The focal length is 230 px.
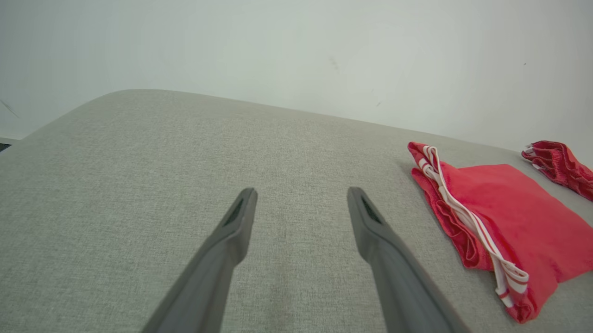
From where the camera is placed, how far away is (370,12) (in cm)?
54.6

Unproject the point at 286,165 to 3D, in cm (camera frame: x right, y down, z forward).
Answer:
(-1.4, -1.3, 27.5)

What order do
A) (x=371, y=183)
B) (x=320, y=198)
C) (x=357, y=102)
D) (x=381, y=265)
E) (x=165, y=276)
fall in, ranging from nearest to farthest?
(x=381, y=265) → (x=165, y=276) → (x=320, y=198) → (x=371, y=183) → (x=357, y=102)

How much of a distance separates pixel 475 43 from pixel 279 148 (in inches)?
26.65

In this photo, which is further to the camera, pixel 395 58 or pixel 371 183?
pixel 395 58

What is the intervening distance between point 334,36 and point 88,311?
66.2cm

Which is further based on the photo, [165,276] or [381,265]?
[165,276]

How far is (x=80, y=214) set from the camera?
18.2 cm

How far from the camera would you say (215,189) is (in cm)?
22.6

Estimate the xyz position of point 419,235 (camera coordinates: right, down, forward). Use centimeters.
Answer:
(12.5, 6.1, 22.8)

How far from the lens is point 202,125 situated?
0.32 metres

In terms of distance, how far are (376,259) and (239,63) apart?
25.07 inches

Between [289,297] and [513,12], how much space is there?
0.87 metres

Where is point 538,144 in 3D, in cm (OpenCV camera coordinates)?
(52.7, -6.7, 46.8)

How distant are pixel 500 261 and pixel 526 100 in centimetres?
81.3

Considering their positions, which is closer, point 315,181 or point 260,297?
point 260,297

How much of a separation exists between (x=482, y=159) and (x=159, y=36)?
781 mm

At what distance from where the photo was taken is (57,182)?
20.5 centimetres

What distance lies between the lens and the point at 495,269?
0.664 ft

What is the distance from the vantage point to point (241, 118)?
366 millimetres

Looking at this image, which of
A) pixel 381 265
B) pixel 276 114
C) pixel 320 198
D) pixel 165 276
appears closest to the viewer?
pixel 381 265

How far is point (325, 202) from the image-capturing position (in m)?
0.24

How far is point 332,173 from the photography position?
279mm
